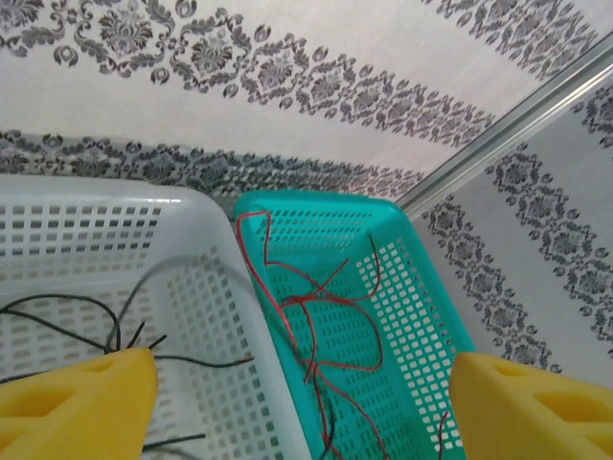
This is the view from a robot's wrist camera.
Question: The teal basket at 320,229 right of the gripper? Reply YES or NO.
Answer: YES

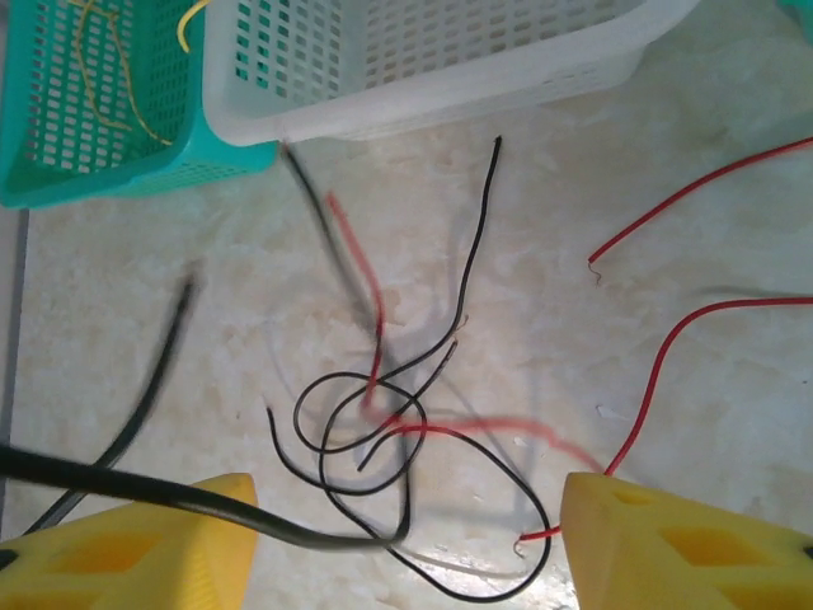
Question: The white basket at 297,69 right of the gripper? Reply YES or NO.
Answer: NO

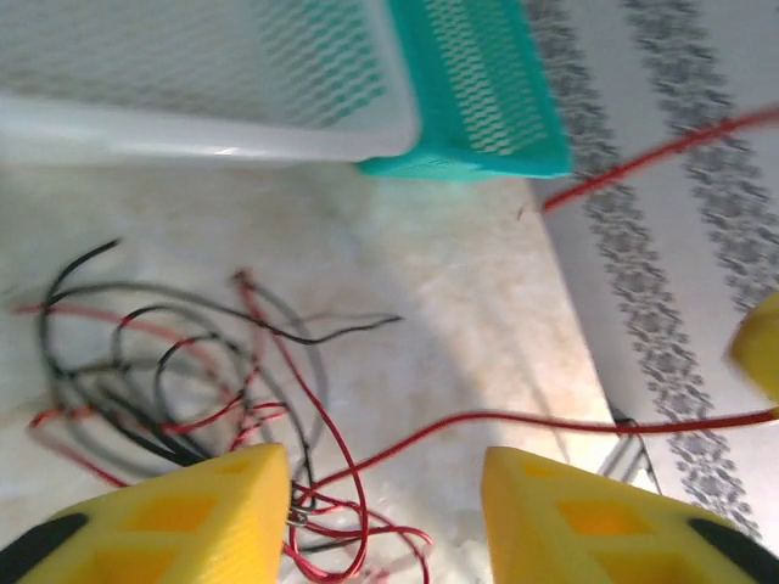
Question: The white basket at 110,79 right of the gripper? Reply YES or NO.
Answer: NO

